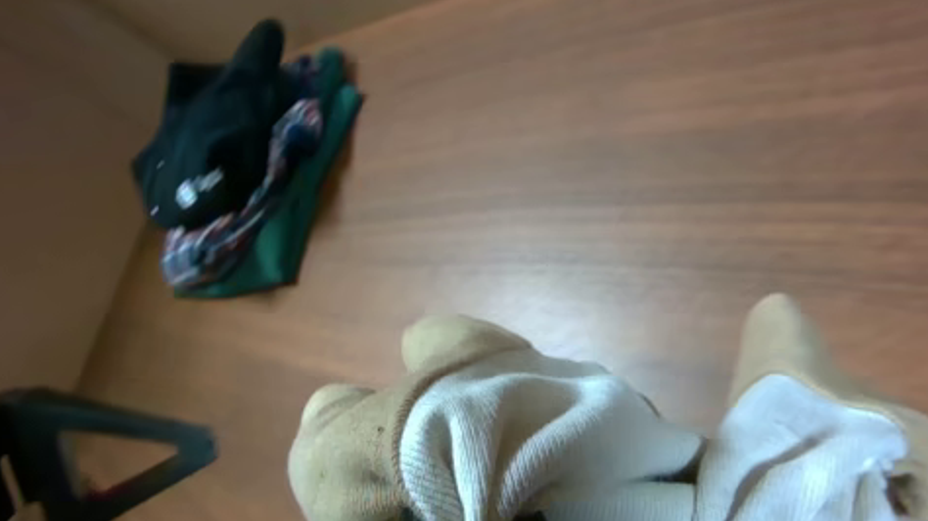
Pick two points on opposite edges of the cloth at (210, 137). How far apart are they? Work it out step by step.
Physical size ≈ 21.8 cm
Edges: (175, 225), (257, 24)
Apparent size = √((257 - 175)² + (225 - 24)²) = 217 px
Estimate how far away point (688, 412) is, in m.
0.326
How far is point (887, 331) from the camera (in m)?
0.283
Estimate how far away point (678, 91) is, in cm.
40.3
